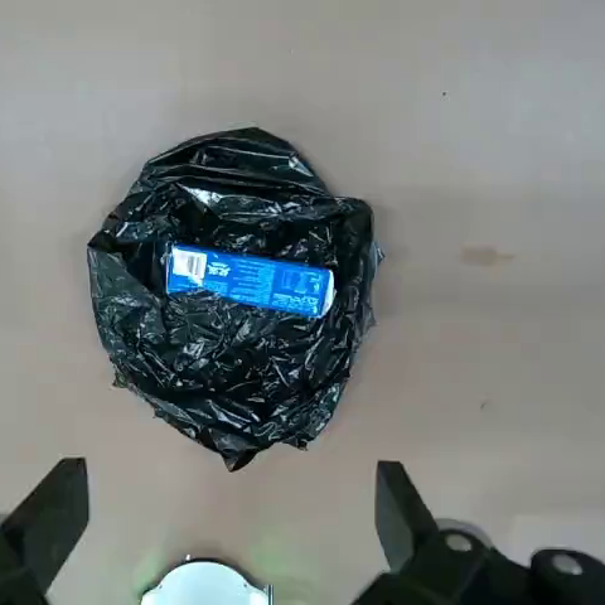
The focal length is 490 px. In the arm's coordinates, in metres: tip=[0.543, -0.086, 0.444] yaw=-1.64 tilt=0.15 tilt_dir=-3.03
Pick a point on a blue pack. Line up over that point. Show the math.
Blue pack: pixel (299, 289)
Spot straight below the gripper: (249, 259)
Error right in the picture ≈ 0.055 m
Error up in the picture ≈ -0.034 m
Picture right, in the arm's axes = (cos(yaw), sin(yaw)) = (cos(-1.64), sin(-1.64)) = (-0.069, -0.998)
Picture up, in the arm's axes = (-sin(yaw), cos(yaw)) = (0.998, -0.069)
Move = error right × picture right + error up × picture up = 0.055 × (-0.069, -0.998) + (-0.034) × (0.998, -0.069) = (-0.038, -0.053) m
Target = tip + move = (0.543, -0.086) + (-0.038, -0.053) = (0.505, -0.139) m
Length of the move = √((-0.038)² + (-0.053)²) = 0.065 m
Lined up before the move (within 0.02 m)? 0.065 ≥ 0.02, so no
